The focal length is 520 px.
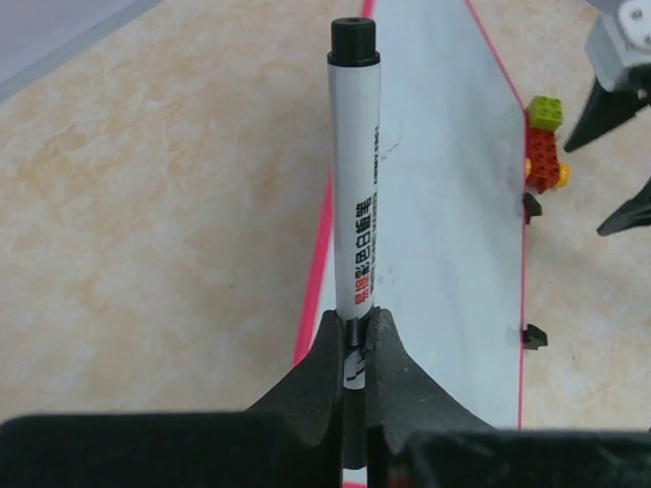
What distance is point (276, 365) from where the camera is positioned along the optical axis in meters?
0.47

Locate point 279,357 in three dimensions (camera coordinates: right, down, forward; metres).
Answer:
(-0.040, 0.103, 0.468)

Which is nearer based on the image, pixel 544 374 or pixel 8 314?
pixel 8 314

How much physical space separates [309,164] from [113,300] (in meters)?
0.23

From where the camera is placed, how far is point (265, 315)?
483 mm

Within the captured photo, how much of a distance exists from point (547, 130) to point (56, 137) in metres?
0.52

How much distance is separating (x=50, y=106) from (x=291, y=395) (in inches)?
22.20

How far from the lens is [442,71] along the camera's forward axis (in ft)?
1.32

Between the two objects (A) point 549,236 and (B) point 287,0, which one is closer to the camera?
(A) point 549,236

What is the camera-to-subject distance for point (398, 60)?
1.121 feet

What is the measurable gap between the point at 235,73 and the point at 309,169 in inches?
5.81

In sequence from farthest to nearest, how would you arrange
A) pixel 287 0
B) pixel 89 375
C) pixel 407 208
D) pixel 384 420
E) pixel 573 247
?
pixel 287 0 → pixel 573 247 → pixel 89 375 → pixel 407 208 → pixel 384 420

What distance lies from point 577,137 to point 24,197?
0.51 metres

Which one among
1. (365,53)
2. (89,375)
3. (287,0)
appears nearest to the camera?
(365,53)

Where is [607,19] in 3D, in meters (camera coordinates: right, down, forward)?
(0.171, -0.136, 0.304)

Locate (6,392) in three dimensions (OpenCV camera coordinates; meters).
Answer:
(-0.258, 0.121, 0.432)

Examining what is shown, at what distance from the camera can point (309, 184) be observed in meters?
0.55

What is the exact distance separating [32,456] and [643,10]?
1.213 feet

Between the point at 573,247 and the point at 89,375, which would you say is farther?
the point at 573,247

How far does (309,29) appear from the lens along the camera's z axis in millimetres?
638

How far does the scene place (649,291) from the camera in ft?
1.77

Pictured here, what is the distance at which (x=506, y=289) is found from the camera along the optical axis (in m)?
0.47

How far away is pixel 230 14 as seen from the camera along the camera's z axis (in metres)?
0.63
